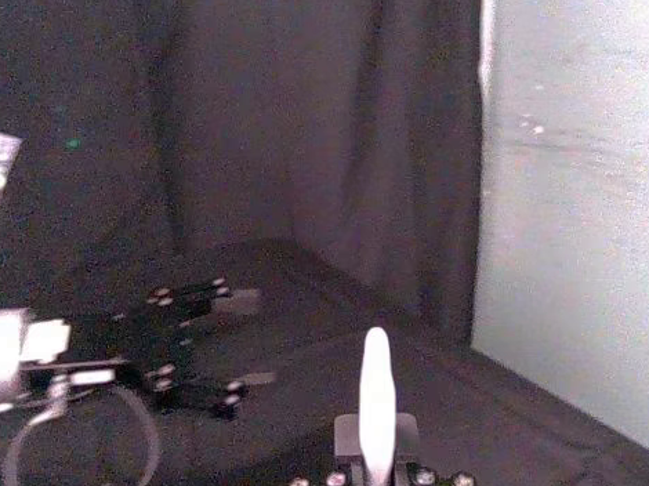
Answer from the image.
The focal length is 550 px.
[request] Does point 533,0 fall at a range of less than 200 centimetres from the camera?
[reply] yep
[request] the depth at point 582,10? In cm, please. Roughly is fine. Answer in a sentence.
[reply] From the viewpoint of this photo, point 582,10 is 67 centimetres away.
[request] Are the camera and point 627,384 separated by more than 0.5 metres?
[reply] yep
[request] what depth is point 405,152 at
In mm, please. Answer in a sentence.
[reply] The camera sees point 405,152 at a depth of 832 millimetres.
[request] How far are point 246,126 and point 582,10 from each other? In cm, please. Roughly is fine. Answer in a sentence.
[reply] As the crow flies, point 246,126 to point 582,10 is 47 centimetres.
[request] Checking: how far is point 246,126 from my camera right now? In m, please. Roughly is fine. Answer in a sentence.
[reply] From where the picture was taken, point 246,126 is about 0.77 metres away.
